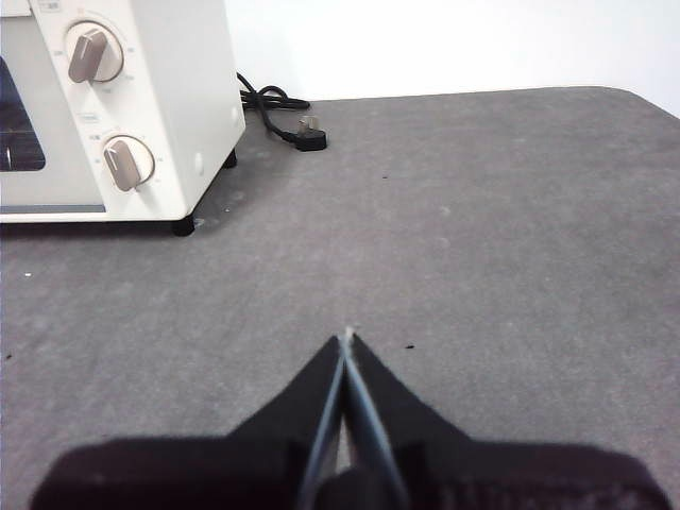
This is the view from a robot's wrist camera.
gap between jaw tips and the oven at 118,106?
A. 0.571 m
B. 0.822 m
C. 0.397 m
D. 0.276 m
D. 0.276 m
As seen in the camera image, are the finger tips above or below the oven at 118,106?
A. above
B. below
B. below
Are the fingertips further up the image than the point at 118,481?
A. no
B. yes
B. yes
